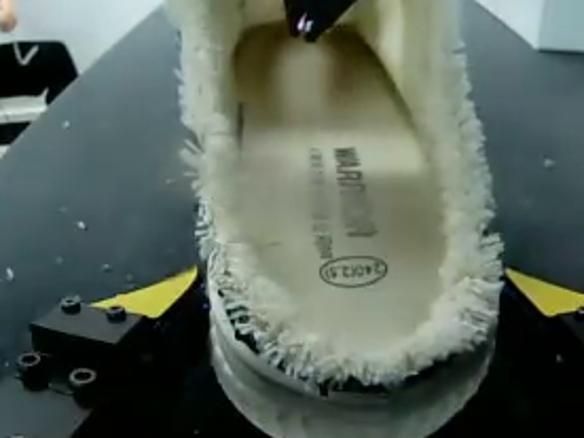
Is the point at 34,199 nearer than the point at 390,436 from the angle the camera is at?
No

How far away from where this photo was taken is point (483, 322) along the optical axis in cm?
8.9

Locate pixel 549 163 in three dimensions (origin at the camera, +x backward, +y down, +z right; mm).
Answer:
(-182, -22, 118)

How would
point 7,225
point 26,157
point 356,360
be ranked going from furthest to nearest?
point 26,157 > point 7,225 > point 356,360

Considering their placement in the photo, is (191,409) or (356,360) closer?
(356,360)

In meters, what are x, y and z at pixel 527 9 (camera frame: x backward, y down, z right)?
(-0.303, -0.169, 0.195)

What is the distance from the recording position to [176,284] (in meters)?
0.113

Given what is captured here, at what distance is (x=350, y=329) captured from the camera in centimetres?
10.3

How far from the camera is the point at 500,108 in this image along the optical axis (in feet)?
0.742

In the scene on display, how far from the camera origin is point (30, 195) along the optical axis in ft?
0.615

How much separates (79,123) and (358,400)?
22.7cm

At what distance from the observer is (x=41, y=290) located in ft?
0.466

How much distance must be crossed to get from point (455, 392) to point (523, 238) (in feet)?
0.268

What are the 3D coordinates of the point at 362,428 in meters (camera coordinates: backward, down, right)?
(-0.089, 0.046, 0.013)

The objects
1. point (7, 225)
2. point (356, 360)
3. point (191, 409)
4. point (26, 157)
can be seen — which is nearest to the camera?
point (356, 360)

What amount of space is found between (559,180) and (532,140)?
36 mm

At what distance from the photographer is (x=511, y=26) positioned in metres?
0.344

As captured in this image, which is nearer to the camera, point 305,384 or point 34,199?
point 305,384

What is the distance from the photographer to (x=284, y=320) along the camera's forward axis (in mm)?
93

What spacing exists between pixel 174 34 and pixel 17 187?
0.778ft

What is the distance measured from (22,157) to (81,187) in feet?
0.199

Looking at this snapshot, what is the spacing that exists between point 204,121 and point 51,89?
4.616 ft

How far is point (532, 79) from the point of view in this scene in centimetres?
25.7
